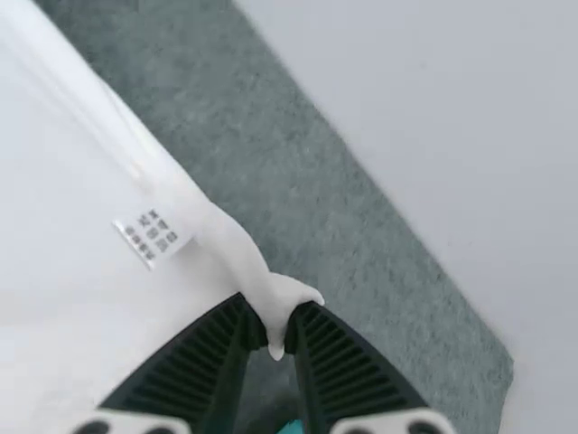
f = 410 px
[request] Depth comparison between the point at 396,140 and the point at 267,250: which is farther? Answer in JSON.
[reply] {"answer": "point at 396,140"}
[request] The point at 295,99 and the point at 324,356: which is further from the camera? Answer in JSON.
[reply] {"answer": "point at 295,99"}
[request] Checking: how far is the point at 456,67 from my camera right now? In centimeters, please. Answer in JSON.
[reply] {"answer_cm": 32.7}
[request] What depth would a depth sensor at the camera report for the point at 343,42? In centimeters, please. Answer in JSON.
[reply] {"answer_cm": 35.9}
[request] depth from camera for the point at 431,97
In centimeters, please. Answer in JSON.
[reply] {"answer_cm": 35.0}
[request] Taking depth into account, what's the distance between the point at 267,250 and the point at 431,97? In centimeters, please. Answer in JSON.
[reply] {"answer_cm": 19.1}
[request] what is distance between the point at 295,99 and the point at 324,356
In centimeters, please. Answer in JSON.
[reply] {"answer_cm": 31.4}
